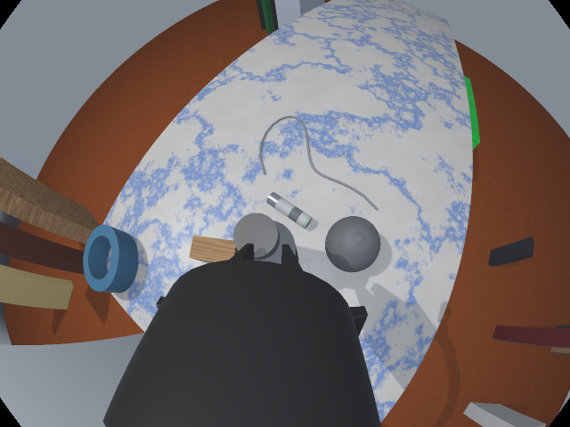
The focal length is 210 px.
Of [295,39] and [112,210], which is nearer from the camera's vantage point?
[112,210]

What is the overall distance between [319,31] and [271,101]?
39.1 cm

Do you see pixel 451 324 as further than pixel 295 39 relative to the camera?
Yes

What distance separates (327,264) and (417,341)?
7.00 inches

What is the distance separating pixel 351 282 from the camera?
25.6cm

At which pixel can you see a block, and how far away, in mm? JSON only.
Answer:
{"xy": [212, 249], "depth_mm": 263}

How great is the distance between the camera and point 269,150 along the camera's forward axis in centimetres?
33.3

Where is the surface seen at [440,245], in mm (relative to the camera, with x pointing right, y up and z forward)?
(234, -49, 255)

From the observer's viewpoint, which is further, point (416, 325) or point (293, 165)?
point (293, 165)

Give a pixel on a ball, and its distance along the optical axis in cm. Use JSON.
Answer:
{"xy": [353, 244], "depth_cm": 20.8}

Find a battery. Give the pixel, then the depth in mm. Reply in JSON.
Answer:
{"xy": [289, 210], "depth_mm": 277}

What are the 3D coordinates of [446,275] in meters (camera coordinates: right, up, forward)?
(0.240, -0.092, 0.240)

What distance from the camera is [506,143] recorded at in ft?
3.844

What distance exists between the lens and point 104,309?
3.397ft

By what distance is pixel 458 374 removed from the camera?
703 mm

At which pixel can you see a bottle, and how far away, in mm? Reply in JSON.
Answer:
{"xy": [264, 237], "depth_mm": 134}

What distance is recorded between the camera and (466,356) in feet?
2.411

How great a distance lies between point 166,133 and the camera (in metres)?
0.379

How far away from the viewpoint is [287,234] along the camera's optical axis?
0.553 ft

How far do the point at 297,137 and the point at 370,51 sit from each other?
0.397m

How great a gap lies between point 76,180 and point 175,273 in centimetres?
252.4
